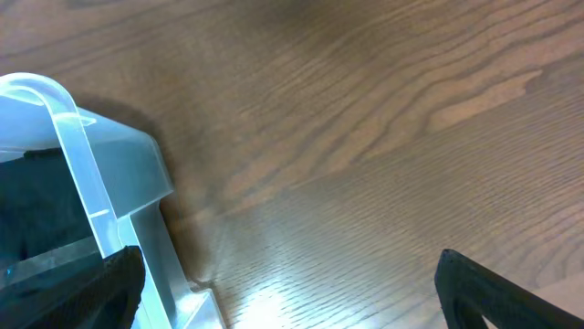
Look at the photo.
Query: Give me the direct distance from the grained table at (383, 120) to the surface at (337, 125). Give it in cm.
Result: 4.5 cm
Query: How far from the camera would you say the grained table at (383, 120) is, in cm?
Result: 28.7 cm
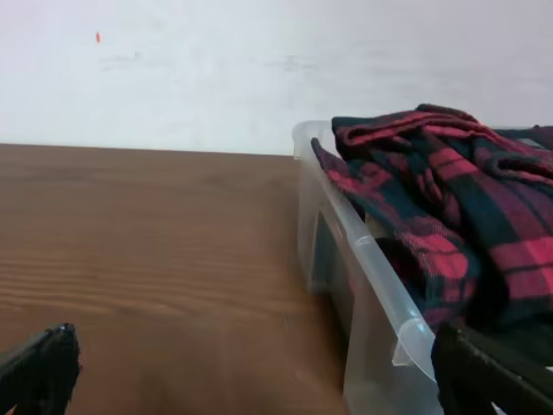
Query: Give me the direct distance from the white wall at (165, 69) to the plaid garment at (486, 219). Give it in cm.
Result: 47.7 cm
Query: How far from the camera would you say the surface at (53, 103) is, in cm?
Result: 54.6 cm
